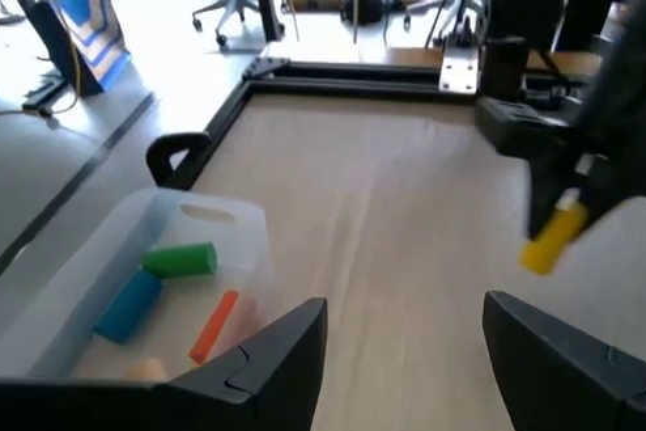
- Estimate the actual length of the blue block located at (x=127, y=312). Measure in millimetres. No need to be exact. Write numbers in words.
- Sixty-three millimetres
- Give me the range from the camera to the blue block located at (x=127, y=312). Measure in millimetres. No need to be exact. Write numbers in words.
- Three hundred fifty-eight millimetres
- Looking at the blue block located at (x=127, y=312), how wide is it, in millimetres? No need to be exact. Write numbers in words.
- Thirty millimetres
